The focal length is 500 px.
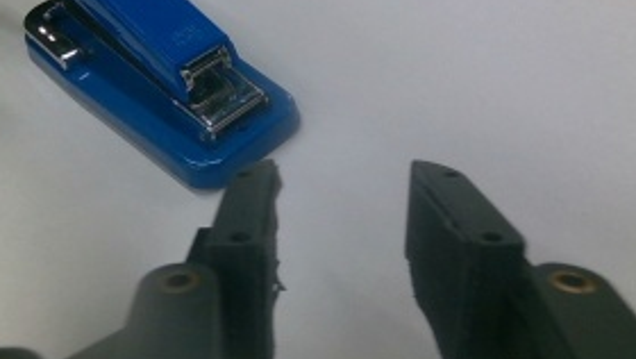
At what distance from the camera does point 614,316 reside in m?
0.06

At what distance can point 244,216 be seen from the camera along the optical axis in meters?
0.08

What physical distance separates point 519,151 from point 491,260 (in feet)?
0.36

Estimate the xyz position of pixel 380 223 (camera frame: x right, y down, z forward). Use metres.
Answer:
(0.019, 0.014, 0.156)

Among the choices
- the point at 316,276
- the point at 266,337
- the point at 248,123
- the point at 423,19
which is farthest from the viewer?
the point at 423,19

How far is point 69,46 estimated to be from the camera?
0.636ft

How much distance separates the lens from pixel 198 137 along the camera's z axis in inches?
6.44

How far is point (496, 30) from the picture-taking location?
0.22 meters

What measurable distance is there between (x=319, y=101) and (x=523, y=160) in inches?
3.02

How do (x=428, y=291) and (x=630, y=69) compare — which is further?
(x=630, y=69)

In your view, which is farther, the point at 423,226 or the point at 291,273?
the point at 291,273

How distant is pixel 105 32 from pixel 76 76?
0.02 m

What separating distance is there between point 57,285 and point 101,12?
0.298ft

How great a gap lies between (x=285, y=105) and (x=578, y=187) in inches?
3.98

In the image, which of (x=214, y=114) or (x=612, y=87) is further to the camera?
(x=612, y=87)

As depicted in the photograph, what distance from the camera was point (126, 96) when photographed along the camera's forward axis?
0.18 metres

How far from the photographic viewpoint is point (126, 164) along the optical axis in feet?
0.57

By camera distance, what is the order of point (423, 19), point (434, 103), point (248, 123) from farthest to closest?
point (423, 19) → point (434, 103) → point (248, 123)

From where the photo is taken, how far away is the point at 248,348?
0.08 metres

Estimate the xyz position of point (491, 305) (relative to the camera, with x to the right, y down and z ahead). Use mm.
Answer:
(26, 19, 76)

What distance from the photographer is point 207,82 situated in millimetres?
166

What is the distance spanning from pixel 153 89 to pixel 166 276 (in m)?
0.12

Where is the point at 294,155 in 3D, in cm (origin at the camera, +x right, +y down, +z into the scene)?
(-0.9, -0.9, 17.5)
